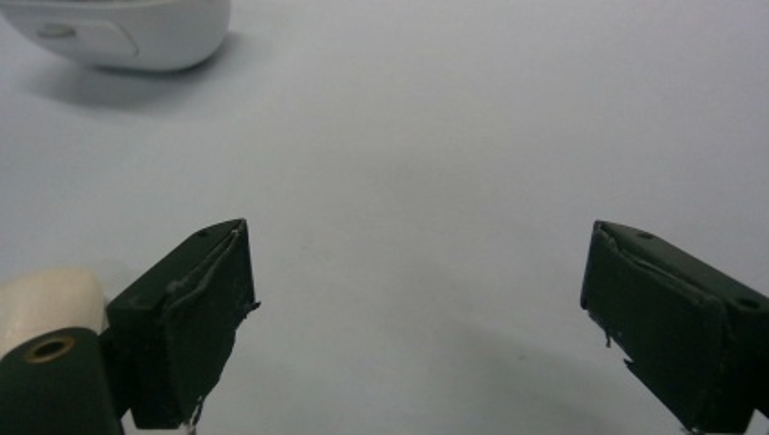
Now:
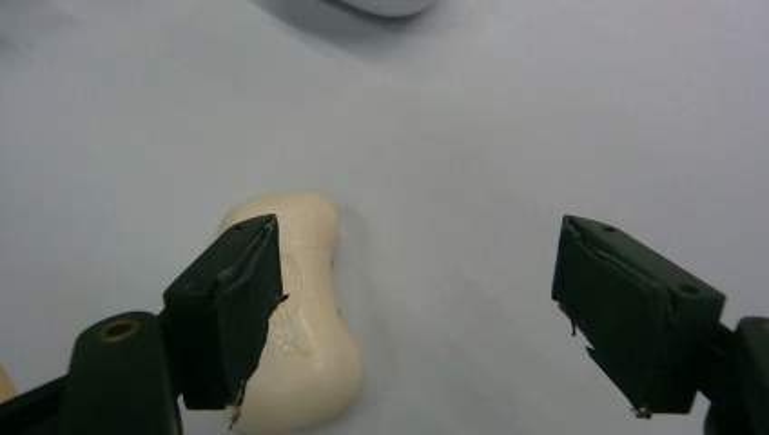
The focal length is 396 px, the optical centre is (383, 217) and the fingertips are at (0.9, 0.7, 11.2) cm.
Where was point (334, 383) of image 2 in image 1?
out of view
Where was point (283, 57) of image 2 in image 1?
[64, 135]
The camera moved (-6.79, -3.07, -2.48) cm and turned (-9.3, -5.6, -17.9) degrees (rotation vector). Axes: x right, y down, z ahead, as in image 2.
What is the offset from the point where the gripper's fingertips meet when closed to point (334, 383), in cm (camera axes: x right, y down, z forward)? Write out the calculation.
Same point in image 1: out of view, so can't triangulate
Depth: about 13.3 cm
Right of the camera = (x - centre x) * depth / focal length = (334 - 383) * 13.3 / 396 = -1.6 cm
Down from the camera = (y - centre y) * depth / focal length = (383 - 217) * 13.3 / 396 = 5.6 cm
From the fingertips = (right, down, depth) - fingertips = (-1.6, 5.6, 13.3) - (0.9, 0.7, 11.2) = (-2.5, 4.9, 2.1) cm
Between the fingers? no
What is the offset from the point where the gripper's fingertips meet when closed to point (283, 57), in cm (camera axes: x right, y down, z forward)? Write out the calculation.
Same point in image 1: (64, 135)
Lens distortion: small
Corrected for the turn = (64, 135) rotated by (9.3, 5.6, 17.9) degrees = (154, -16)
Shift in x = 154 - 283 = -129 px
Pixels from centre = 154 - 383 = -229 px
Depth = (focal length * move right - pixels from centre * move ahead) / shift = (396 * (-6.79) - (-229) * (-2.48)) / (-129) = (-2688.84 - 567.92) / (-129) = -3256.76 / (-129) = 25.2 cm
Right of the camera = (x - centre x) * depth / focal length = (283 - 383) * 25.2 / 396 = -6.4 cm
Down from the camera = (y - centre y) * depth / focal length = (57 - 217) * 25.2 / 396 = -10.2 cm
From the fingertips = (right, down, depth) - fingertips = (-6.4, -10.2, 25.2) - (0.9, 0.7, 11.2) = (-7.3, -10.9, 14.0) cm
Between the fingers? no
